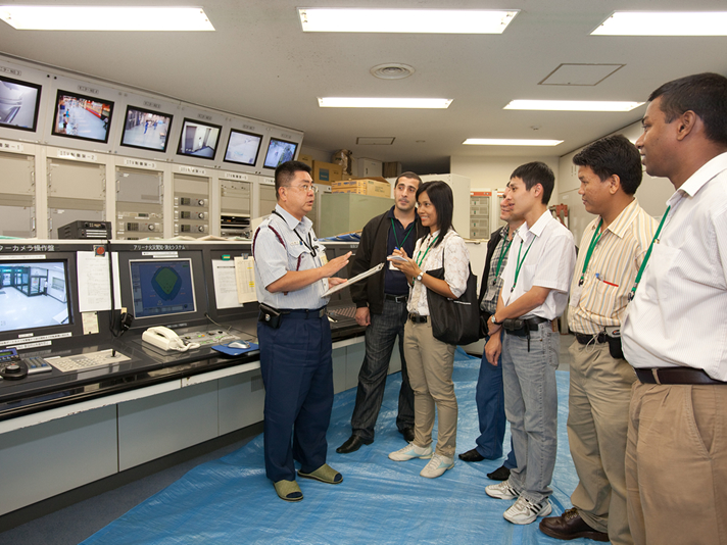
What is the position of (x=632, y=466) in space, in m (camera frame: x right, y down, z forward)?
(0.72, 0.52, 1.19)

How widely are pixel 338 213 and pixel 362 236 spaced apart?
300 cm

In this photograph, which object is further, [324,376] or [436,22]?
[436,22]

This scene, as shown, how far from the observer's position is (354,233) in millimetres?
3939

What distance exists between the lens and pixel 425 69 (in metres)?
3.95

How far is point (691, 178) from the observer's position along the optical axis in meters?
1.06

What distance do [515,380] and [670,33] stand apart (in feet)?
9.87

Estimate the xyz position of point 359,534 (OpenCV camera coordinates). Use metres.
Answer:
(-0.02, 1.08, 1.82)

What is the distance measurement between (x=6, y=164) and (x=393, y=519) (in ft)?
14.0

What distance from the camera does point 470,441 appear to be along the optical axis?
2771 mm

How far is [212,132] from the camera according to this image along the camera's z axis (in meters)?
5.20

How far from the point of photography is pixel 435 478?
2.27m

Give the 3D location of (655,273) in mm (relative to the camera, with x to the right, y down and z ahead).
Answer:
(710, 1, 1089)

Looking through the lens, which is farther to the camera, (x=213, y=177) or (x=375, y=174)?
(x=375, y=174)

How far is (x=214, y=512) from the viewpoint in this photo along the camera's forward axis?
6.29ft

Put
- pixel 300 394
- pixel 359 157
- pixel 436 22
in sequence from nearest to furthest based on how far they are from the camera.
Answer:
pixel 300 394
pixel 436 22
pixel 359 157

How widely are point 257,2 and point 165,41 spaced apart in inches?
40.7

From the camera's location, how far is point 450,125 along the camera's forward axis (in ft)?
18.9

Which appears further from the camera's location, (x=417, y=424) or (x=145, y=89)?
(x=145, y=89)

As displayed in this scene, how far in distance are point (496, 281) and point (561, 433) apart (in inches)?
51.5

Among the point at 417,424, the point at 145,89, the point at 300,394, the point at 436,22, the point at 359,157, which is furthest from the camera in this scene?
the point at 359,157

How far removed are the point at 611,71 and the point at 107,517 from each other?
4.89 metres

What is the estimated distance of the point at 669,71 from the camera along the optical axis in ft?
13.3
